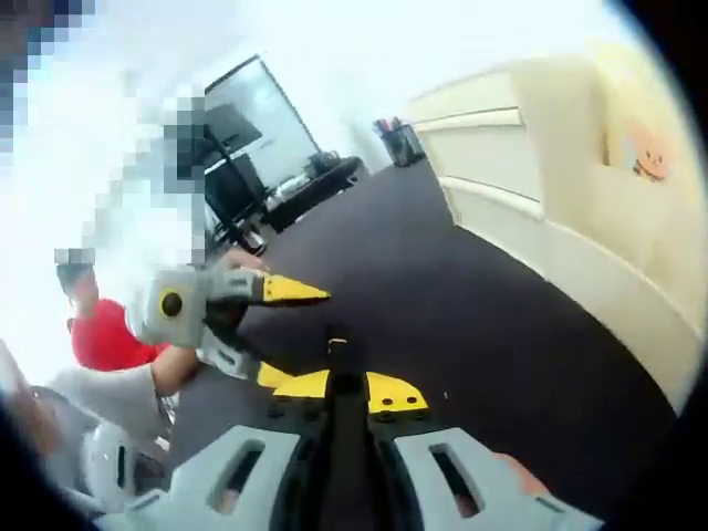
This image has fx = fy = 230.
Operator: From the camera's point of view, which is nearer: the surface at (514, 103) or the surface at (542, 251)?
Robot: The surface at (514, 103).
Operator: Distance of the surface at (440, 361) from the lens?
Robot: Roughly 13.7 centimeters.
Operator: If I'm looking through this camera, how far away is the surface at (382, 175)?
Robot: Roughly 59.0 centimeters.
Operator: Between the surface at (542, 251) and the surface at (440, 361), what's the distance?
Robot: Roughly 10.3 centimeters.
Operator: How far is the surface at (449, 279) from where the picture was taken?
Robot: Roughly 19.0 centimeters.
